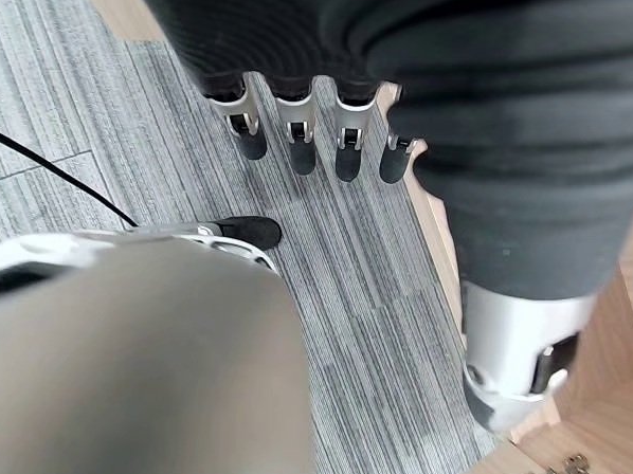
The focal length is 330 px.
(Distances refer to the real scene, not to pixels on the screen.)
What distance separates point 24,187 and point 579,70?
70.4cm

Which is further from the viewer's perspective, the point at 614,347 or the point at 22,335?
the point at 614,347

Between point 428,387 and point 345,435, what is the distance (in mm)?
183

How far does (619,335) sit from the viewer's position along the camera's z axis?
0.595 metres

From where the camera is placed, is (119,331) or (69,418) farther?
(119,331)

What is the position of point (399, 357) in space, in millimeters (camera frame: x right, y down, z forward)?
(161, 232, 624)

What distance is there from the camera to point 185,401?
92 mm

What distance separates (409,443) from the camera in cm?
61.7

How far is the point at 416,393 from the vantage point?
2.050ft

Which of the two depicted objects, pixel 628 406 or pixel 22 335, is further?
pixel 628 406

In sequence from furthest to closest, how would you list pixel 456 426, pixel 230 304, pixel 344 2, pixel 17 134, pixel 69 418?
pixel 456 426, pixel 17 134, pixel 230 304, pixel 69 418, pixel 344 2

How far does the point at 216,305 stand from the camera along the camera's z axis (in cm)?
12.8

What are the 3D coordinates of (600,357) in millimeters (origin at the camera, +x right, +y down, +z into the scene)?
(522, 221, 584)

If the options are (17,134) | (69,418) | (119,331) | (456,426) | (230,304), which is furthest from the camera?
(456,426)

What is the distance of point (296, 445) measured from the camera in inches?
4.21

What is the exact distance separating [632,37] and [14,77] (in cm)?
74.6

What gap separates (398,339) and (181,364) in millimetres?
584

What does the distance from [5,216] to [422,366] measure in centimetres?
76.0

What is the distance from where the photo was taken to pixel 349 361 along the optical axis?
2.002 ft

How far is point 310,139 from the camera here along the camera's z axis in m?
0.170

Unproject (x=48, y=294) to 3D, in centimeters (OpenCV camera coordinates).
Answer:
(-8.3, 1.8, 10.4)

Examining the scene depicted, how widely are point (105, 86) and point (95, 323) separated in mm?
598

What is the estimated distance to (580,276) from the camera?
1.97 inches
